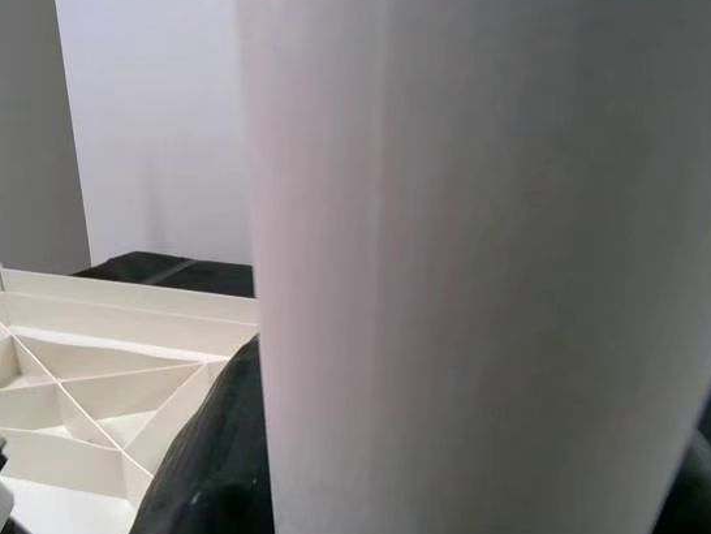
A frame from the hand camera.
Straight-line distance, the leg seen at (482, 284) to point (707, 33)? roughly 2.7 cm
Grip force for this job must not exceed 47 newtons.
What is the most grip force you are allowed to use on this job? The most grip force allowed is 47 newtons.
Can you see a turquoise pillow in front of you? No, there is no turquoise pillow in view.
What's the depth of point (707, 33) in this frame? roughly 4.3 cm
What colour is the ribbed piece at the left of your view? Cream or off-white.
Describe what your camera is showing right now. A big, smooth, pale grey rounded object fills much of the view, with an off-white ribbed piece and dark material beside it and a plain pale wall behind.
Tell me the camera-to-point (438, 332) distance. roughly 5.2 cm
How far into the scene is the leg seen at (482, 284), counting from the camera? roughly 4.9 cm
